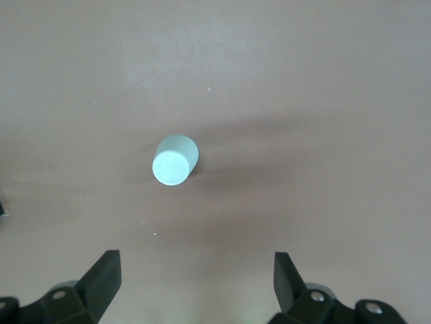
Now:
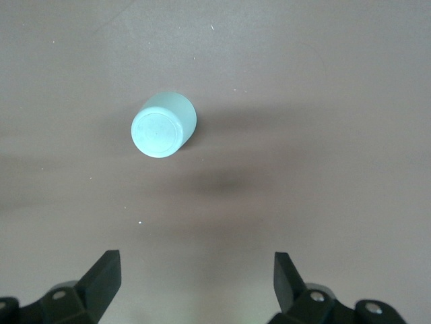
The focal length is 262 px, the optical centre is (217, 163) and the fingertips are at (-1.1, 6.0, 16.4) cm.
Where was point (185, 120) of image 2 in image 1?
[190, 157]
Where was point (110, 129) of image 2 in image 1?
[133, 162]
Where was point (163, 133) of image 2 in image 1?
[175, 168]
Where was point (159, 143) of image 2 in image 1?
[172, 175]
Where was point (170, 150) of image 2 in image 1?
[180, 179]
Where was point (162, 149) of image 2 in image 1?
[175, 179]
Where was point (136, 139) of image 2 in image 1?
[156, 173]
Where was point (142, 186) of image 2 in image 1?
[157, 205]
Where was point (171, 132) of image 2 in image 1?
[180, 167]
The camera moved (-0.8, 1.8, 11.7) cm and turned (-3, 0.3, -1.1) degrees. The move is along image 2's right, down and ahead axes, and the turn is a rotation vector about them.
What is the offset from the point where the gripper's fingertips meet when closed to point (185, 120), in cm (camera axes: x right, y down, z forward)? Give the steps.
Match in image 1: (190, 157)
Lens distortion: small
Without the rotation = (190, 157) rotated by (3, -0.3, 1.1) degrees = (189, 143)
Disparity in y = 143 - 120 = 23 px
Pixels from centre = 143 - 163 = -20 px
Depth = (focal length × move down - pixels from centre × move ahead) / disparity = (262 × 1.8 - (-20) × 11.7) / 23 = (471.6 - (-234)) / 23 = 705.6 / 23 = 30.7 cm
Right of the camera = (x - centre x) × depth / focal length = (185 - 217) × 30.7 / 262 = -3.7 cm
Down from the camera = (y - centre y) × depth / focal length = (120 - 163) × 30.7 / 262 = -5.0 cm
From the fingertips = (right, down, depth) - fingertips = (-3.7, -5.0, 30.7) - (-1.1, 6.0, 16.4) = (-2.6, -11.0, 14.3) cm
Between the fingers? no
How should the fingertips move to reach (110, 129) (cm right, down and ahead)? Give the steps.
Match in image 1: (133, 162)
Lens distortion: small
Without the rotation = (133, 162) rotated by (3, -0.3, 1.1) degrees = (132, 147)
Disparity in x = 132 - 110 = 22 px
Pixels from centre = 132 - 217 = -85 px
Depth = (focal length × move right - pixels from centre × move ahead) / disparity = (262 × (-0.8) - (-85) × 11.7) / 22 = (-209.6 - (-994.5)) / 22 = 784.9 / 22 = 35.7 cm
Right of the camera ≈ -14.7 cm
Down from the camera ≈ -4.6 cm
From the fingertips = (right, down, depth) - fingertips = (-14.7, -4.6, 35.7) - (-1.1, 6.0, 16.4) = (-13.6, -10.6, 19.3) cm
Between the fingers? no
